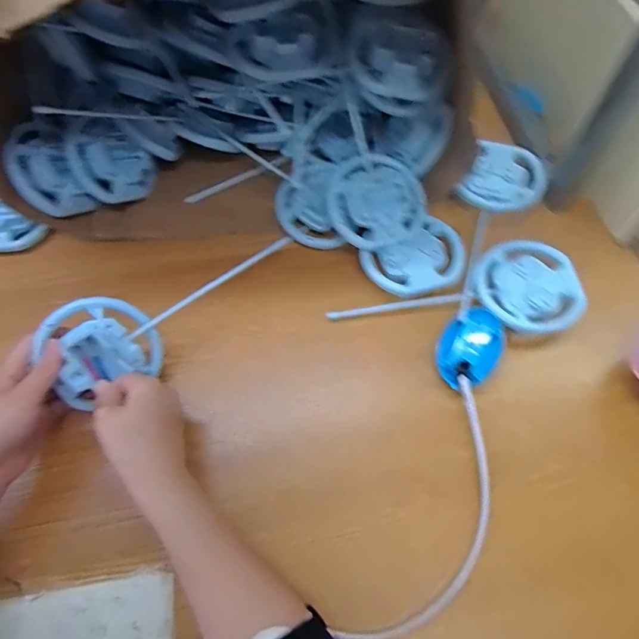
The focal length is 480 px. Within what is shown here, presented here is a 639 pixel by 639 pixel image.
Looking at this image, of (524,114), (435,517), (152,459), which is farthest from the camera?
(524,114)

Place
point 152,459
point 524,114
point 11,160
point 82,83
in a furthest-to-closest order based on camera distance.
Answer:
point 524,114 → point 82,83 → point 11,160 → point 152,459

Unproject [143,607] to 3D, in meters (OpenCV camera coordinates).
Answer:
(-0.137, 0.225, 0.371)

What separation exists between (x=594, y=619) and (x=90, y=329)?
46.1 centimetres

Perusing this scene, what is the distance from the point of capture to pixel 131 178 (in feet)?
1.713

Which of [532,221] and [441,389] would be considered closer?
[441,389]

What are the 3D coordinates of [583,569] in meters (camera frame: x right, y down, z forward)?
(0.209, 0.198, 0.377)

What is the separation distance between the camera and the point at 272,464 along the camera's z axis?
0.423 metres

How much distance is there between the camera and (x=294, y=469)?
422 mm

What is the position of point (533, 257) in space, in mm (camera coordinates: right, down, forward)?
(217, -63, 483)

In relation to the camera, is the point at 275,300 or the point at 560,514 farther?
the point at 275,300

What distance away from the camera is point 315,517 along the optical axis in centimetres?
40.7

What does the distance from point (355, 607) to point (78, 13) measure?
552mm

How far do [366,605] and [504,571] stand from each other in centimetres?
11.4

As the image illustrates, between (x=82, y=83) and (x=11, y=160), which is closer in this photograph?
(x=11, y=160)

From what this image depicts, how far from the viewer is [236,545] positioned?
1.209 feet

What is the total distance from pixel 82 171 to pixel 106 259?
9.5 cm

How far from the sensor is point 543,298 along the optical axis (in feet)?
1.522

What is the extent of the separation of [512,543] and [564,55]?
0.719m

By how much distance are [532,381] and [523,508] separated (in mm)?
118

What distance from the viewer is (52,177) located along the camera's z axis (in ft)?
1.582

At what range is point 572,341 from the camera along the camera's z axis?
1.534ft

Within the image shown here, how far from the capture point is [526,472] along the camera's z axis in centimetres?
41.6
